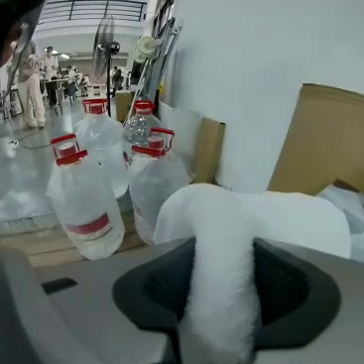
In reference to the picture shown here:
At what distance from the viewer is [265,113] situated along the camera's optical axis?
17.08 inches

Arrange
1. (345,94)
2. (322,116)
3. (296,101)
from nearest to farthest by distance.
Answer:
(345,94) < (322,116) < (296,101)

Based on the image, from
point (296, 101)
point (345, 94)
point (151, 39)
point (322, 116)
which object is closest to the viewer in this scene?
point (345, 94)

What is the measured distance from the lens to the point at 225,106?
0.636 meters

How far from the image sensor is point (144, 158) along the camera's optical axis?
1.850ft

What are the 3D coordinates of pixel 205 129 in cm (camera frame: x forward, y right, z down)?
(76.9, 12.0, -28.3)

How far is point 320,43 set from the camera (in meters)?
0.179

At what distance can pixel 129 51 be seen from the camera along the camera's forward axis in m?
4.260

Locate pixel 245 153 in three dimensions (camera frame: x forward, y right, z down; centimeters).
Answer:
(57.7, 26.2, -12.0)

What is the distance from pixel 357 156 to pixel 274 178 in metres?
0.273

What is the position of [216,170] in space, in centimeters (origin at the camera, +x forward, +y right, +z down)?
(80.4, 18.8, -6.4)

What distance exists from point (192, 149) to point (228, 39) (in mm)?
634

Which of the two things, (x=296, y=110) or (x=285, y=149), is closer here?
(x=296, y=110)

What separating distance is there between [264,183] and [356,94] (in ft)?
1.369

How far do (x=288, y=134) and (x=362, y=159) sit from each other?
0.225 meters

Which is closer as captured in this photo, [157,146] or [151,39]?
[157,146]

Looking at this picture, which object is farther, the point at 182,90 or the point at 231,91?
the point at 182,90

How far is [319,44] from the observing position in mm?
186

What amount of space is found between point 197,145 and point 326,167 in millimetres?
685

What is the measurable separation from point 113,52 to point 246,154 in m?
1.962

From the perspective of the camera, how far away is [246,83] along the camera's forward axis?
1.573ft

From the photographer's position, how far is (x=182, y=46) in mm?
1000

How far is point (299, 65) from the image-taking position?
10.42 inches
